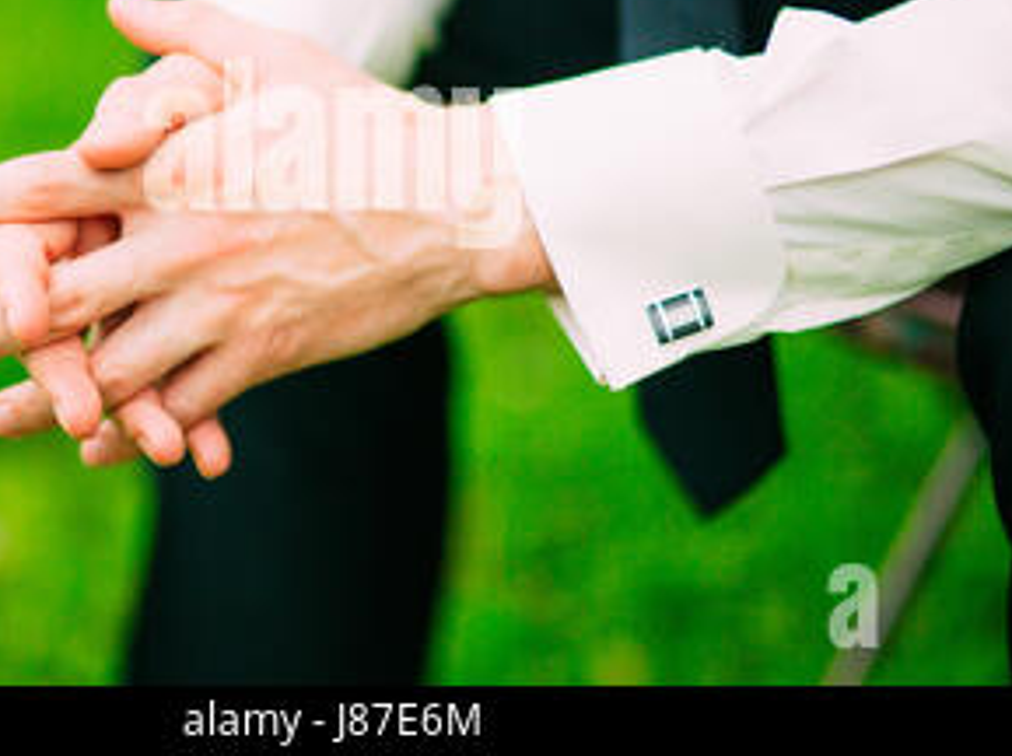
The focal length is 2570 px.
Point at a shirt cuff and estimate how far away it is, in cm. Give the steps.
Location: (646, 211)
Endpoints: (604, 71), (688, 355)
Apparent span = sqrt((688 - 604)**2 + (355 - 71)**2) = 296 px
Real span ~ 9.5 cm
Depth = focal length * real span / apparent span = 2570 * 9.5 / 296 = 82.5 cm
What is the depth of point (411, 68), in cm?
98.2
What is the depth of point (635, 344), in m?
0.837
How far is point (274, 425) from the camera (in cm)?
96.7
